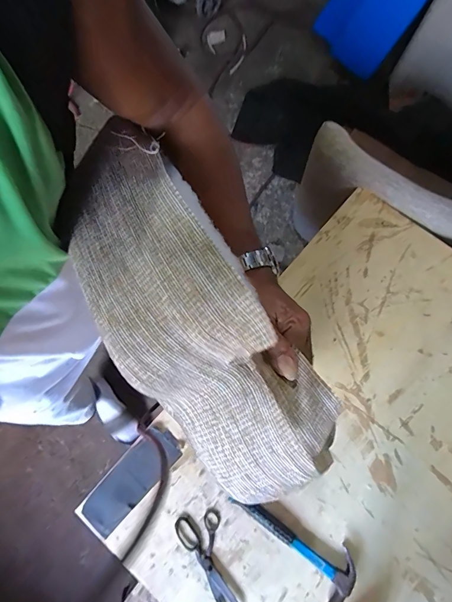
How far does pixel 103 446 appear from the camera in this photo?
1.20 m

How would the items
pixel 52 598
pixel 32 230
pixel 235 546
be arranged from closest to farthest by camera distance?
pixel 32 230 < pixel 235 546 < pixel 52 598

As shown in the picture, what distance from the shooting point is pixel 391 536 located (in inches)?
27.55

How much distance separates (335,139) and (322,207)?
19.9 cm

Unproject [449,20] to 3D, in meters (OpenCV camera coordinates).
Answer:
(0.807, -1.009, 1.303)

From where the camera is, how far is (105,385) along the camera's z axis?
3.861 ft

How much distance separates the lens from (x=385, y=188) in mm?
876

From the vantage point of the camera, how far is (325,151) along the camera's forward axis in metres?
0.91

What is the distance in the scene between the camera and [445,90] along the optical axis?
4.579 feet

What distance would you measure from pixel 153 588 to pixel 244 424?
56.7cm

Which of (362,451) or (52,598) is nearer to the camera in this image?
(362,451)

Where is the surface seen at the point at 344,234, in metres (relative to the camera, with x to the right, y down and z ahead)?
(0.283, -0.160, 0.868)

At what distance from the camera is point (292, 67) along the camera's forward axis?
163.0 cm

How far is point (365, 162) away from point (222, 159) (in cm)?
63.0

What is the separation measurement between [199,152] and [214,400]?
0.26m

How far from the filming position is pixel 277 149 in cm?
151.2

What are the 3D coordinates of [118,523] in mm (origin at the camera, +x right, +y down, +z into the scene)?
(-209, 430, 699)

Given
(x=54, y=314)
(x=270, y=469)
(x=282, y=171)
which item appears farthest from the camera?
(x=282, y=171)

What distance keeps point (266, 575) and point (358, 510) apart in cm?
21.3

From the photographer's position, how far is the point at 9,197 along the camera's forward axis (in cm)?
24.7

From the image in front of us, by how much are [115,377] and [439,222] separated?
1.03 metres

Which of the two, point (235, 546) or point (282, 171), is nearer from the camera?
point (235, 546)
